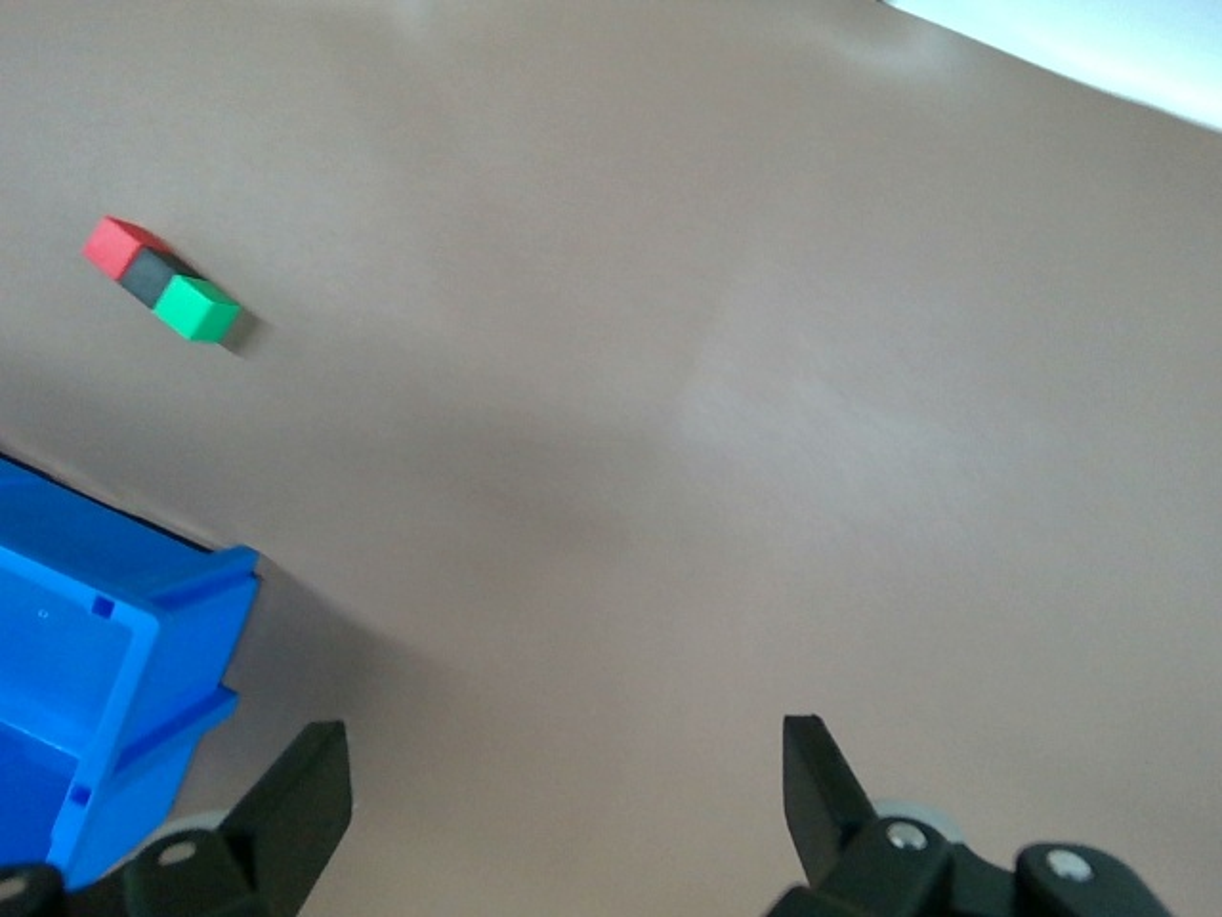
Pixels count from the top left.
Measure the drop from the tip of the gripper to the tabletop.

The tips are 39.0 cm up.

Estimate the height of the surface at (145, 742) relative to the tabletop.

Its height is 10.3 cm.

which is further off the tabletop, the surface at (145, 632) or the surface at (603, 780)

The surface at (145, 632) is higher.

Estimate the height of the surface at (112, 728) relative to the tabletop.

It's 15.3 cm up.

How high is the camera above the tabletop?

It's 54.8 cm up.

